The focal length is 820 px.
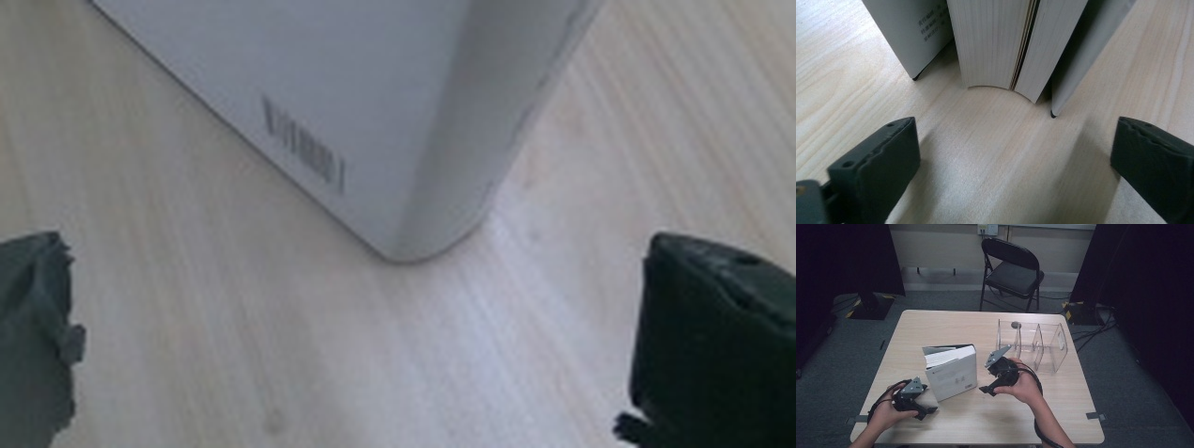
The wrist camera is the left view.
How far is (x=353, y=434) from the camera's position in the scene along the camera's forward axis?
0.200 m

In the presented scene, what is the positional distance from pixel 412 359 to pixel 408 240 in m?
0.031

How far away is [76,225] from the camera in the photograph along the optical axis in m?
0.211

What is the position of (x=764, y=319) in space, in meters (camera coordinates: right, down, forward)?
(0.034, 0.009, 0.082)

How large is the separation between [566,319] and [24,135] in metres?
0.156

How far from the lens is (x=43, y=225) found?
8.25 inches

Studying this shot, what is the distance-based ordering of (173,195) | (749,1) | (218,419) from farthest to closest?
(749,1) → (173,195) → (218,419)

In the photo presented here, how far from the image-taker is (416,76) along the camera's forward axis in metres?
0.147

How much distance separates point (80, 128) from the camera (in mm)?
222

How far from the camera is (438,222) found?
19.8 centimetres

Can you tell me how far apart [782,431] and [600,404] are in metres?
0.133

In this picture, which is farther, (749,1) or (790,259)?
(749,1)

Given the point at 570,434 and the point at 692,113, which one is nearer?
the point at 570,434

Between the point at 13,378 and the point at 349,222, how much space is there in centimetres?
14.1

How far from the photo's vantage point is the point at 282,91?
186 mm

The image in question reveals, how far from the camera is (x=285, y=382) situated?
202 mm

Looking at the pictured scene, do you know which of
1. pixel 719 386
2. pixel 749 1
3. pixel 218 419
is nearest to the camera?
pixel 719 386

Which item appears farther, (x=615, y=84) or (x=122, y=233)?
(x=615, y=84)

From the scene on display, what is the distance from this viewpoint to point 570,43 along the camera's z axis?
0.154 meters

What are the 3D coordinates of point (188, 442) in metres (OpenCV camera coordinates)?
(-0.052, 0.054, 0.194)

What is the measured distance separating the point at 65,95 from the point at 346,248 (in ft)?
0.306

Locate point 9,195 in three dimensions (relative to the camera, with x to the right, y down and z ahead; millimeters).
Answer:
(-107, -8, 212)

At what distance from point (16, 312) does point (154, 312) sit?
132mm
